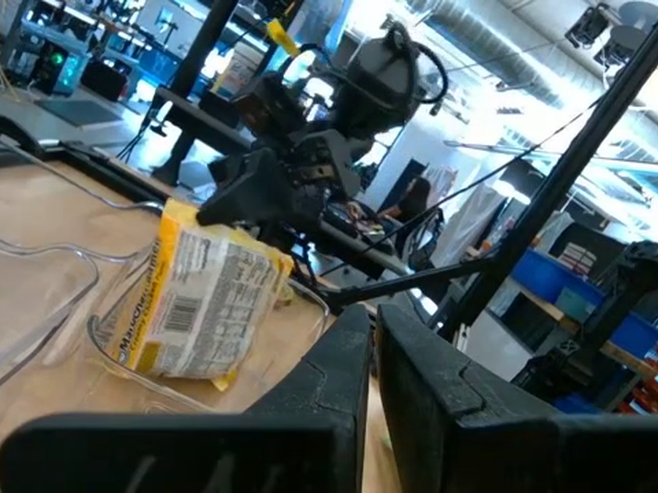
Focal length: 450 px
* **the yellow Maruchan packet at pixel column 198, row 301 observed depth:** 36.6 centimetres
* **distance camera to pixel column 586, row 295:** 228.8 centimetres
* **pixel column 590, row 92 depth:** 442.9 centimetres
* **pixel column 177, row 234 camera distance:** 33.4 centimetres
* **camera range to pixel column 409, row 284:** 84.1 centimetres
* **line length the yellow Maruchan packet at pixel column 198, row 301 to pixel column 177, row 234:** 6.3 centimetres
